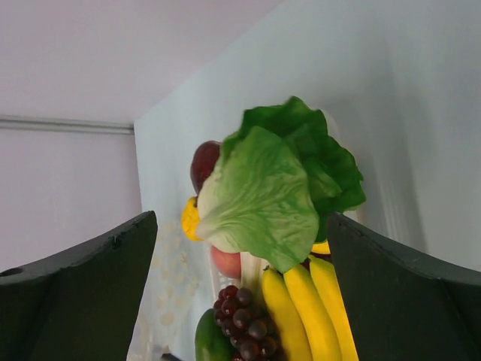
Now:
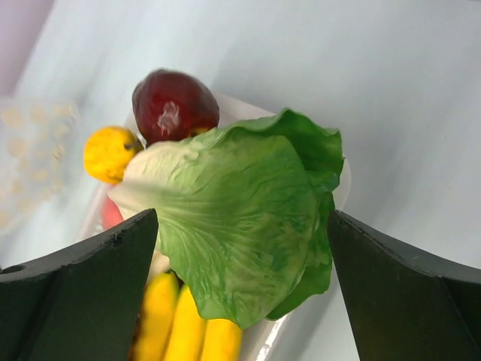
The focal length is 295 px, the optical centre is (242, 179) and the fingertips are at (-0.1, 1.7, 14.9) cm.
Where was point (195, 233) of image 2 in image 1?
[242, 219]
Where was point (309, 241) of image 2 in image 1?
[305, 175]
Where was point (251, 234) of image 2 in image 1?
[268, 196]
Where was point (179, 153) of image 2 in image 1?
[212, 181]
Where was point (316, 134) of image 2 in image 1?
[279, 110]
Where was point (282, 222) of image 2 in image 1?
[281, 176]
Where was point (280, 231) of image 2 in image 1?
[282, 182]
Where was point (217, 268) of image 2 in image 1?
[265, 231]
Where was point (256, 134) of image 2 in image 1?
[241, 137]
